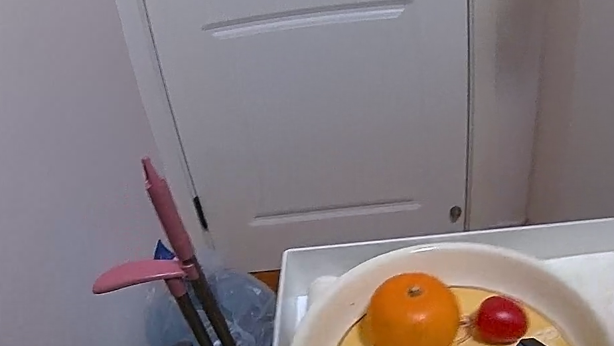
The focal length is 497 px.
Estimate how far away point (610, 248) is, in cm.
37.3
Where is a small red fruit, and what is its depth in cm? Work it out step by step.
Pixel: (501, 318)
Opposite edges: (500, 295), (500, 344)
Size in pixels = 344 - 295 = 49 px
Actual size: about 3.2 cm
Depth = focal length * actual size / size in pixels = 497 * 3.2 / 49 = 32.5 cm
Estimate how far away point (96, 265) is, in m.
0.892
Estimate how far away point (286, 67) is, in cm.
114.8
